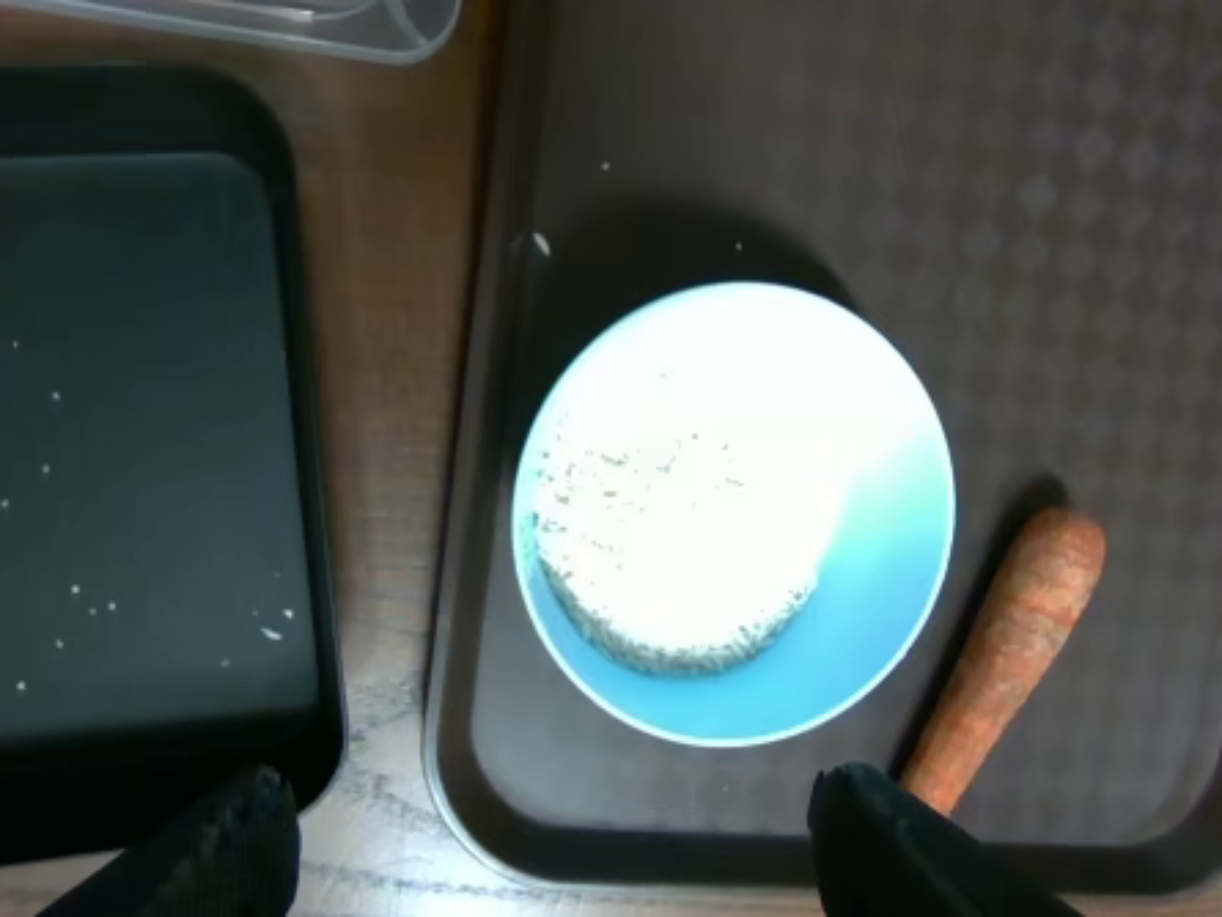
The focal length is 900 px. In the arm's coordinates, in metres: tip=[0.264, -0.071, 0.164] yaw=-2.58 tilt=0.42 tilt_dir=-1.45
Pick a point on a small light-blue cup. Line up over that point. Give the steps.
Small light-blue cup: pixel (751, 704)
Where the gripper would land: (431, 565)
Gap right in the picture ≈ 0.091 m
Gap up in the picture ≈ -0.039 m
Picture right, in the arm's axes = (cos(yaw), sin(yaw)) = (cos(-2.58), sin(-2.58)) = (-0.846, -0.533)
Picture up, in the arm's axes = (-sin(yaw), cos(yaw)) = (0.533, -0.846)
Move = gap right * picture right + gap up * picture up = 0.091 * (-0.846, -0.533) + (-0.039) * (0.533, -0.846) = (-0.098, -0.016) m
Target = tip + move = (0.264, -0.071) + (-0.098, -0.016) = (0.166, -0.087) m
Length of the move = sqrt((-0.098)^2 + (-0.016)^2) = 0.099 m
Lined up before the move (within 0.02 m)? 0.099 >= 0.02, so no
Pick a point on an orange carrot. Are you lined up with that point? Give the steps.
Orange carrot: pixel (1050, 572)
Where the gripper would land: (431, 565)
Gap right in the picture ≈ 0.185 m
Gap up in the picture ≈ -0.001 m
Picture right, in the arm's axes = (cos(yaw), sin(yaw)) = (cos(-2.58), sin(-2.58)) = (-0.846, -0.533)
Picture up, in the arm's axes = (-sin(yaw), cos(yaw)) = (0.533, -0.846)
Move = gap right * picture right + gap up * picture up = 0.185 * (-0.846, -0.533) + (-0.001) * (0.533, -0.846) = (-0.157, -0.098) m
Target = tip + move = (0.264, -0.071) + (-0.157, -0.098) = (0.107, -0.169) m
Length of the move = sqrt((-0.157)^2 + (-0.098)^2) = 0.185 m
Lined up (within 0.02 m)? 0.185 >= 0.02, so no
